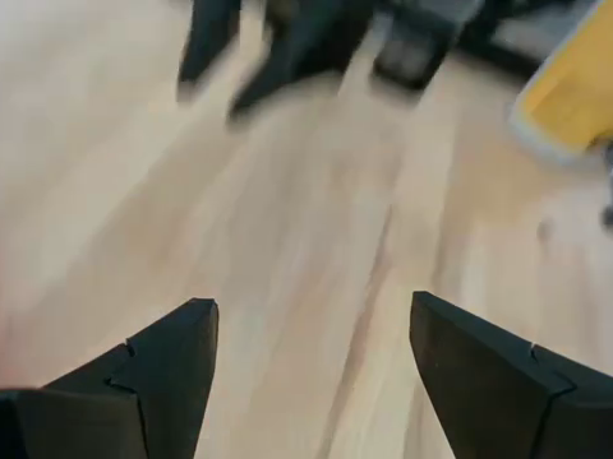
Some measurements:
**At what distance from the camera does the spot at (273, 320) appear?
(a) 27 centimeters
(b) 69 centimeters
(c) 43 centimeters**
(a) 27 centimeters

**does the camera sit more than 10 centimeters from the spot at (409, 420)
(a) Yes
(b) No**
(a) Yes

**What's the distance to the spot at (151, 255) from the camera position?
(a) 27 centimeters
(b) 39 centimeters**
(a) 27 centimeters

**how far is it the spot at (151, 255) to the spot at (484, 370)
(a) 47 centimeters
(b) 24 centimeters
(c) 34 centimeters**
(b) 24 centimeters

